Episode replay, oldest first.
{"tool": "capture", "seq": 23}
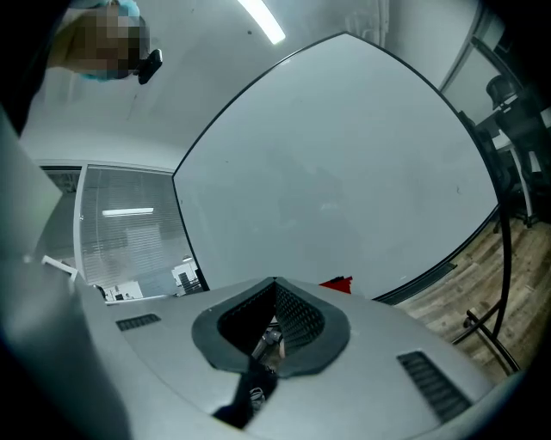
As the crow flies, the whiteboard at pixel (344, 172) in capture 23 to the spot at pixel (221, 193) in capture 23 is thirty-nine centimetres.
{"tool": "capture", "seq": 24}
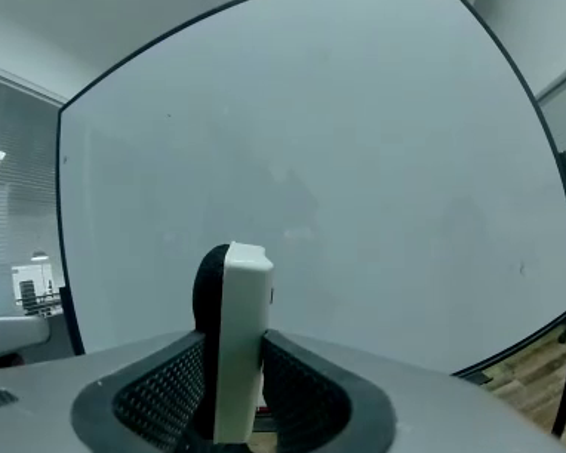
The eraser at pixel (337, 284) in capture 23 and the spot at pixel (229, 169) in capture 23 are forty-eight centimetres apart.
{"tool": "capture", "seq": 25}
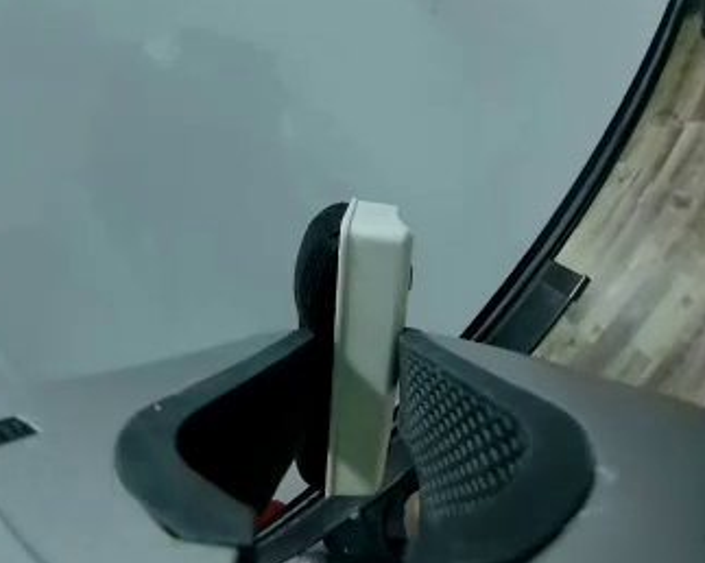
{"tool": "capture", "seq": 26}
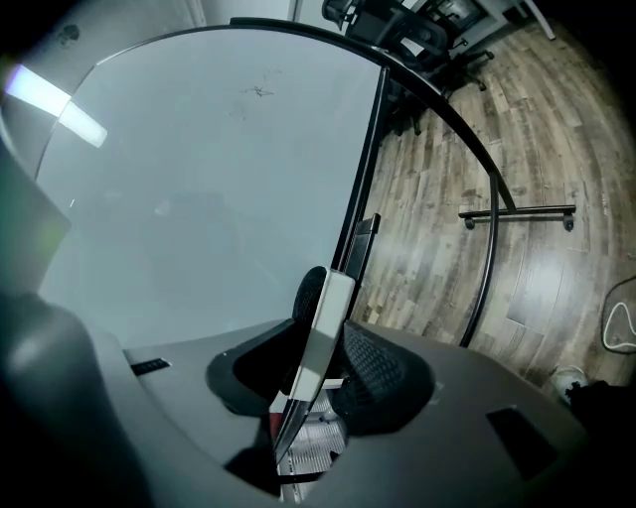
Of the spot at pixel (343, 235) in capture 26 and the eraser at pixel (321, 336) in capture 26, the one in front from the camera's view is the eraser at pixel (321, 336) in capture 26.
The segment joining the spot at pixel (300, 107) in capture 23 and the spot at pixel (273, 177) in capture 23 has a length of twenty-two centimetres.
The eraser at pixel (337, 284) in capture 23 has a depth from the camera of twenty-nine centimetres.
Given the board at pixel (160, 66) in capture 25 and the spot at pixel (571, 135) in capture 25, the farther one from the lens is the spot at pixel (571, 135) in capture 25.
